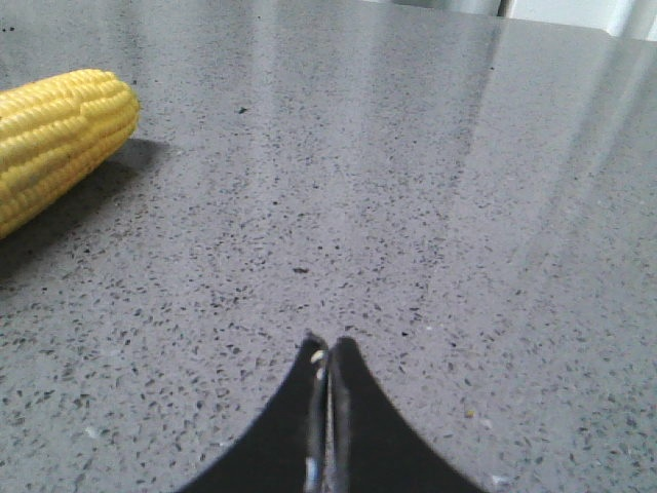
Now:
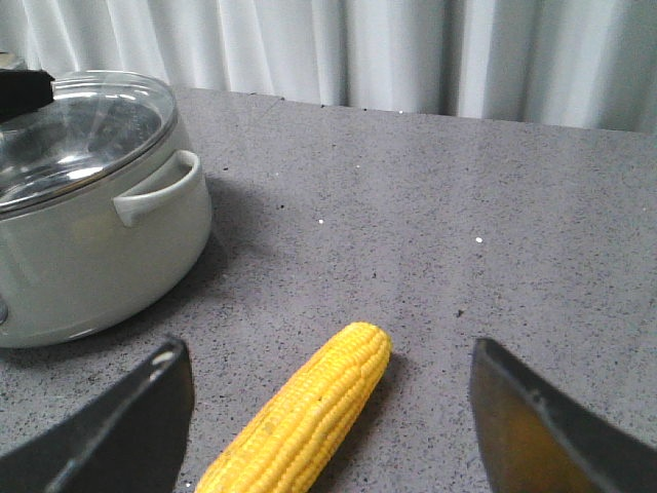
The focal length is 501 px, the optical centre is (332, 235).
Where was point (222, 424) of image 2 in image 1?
out of view
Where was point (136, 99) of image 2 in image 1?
out of view
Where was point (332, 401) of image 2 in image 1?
[21, 123]
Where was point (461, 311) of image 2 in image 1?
[245, 109]
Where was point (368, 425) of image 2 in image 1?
[100, 201]
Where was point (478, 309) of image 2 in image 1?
[265, 108]
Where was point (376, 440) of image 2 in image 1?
[111, 213]
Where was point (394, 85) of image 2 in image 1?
out of view
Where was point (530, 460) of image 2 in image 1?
on the gripper
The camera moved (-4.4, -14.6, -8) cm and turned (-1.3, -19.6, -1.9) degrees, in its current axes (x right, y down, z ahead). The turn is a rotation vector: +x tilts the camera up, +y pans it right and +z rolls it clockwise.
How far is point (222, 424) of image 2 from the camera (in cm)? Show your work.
Same point in image 1: out of view, so can't triangulate
Depth ≈ 33.6 cm
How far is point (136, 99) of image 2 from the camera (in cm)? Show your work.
Same point in image 1: out of view, so can't triangulate
Depth ≈ 46.4 cm
